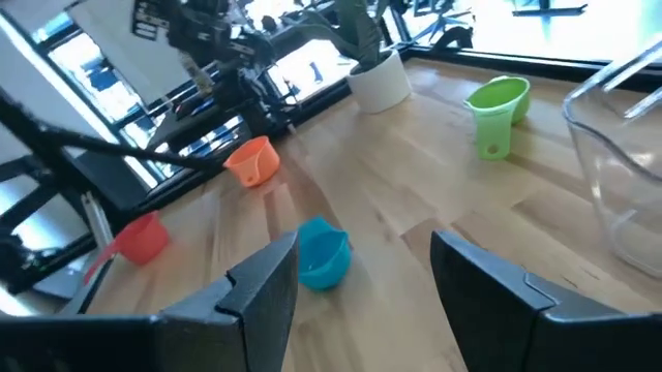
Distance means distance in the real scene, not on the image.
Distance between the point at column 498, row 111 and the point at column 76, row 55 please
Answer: 390.6cm
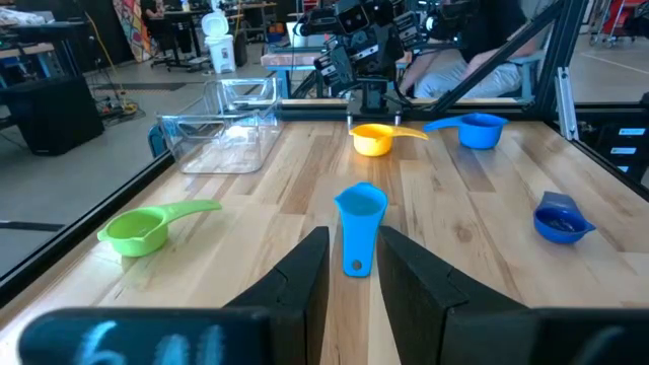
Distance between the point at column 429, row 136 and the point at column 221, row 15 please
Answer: 542.6cm
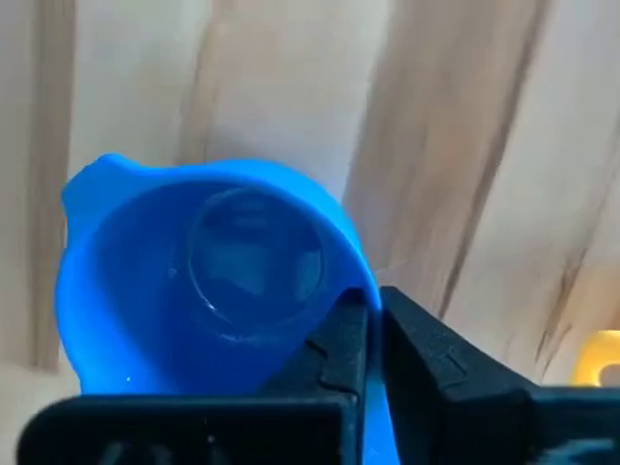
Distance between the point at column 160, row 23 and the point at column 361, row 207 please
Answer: 8.0cm
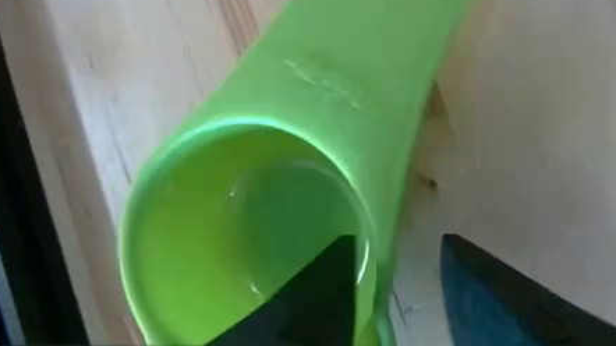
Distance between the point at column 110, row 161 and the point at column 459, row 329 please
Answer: 12.3cm
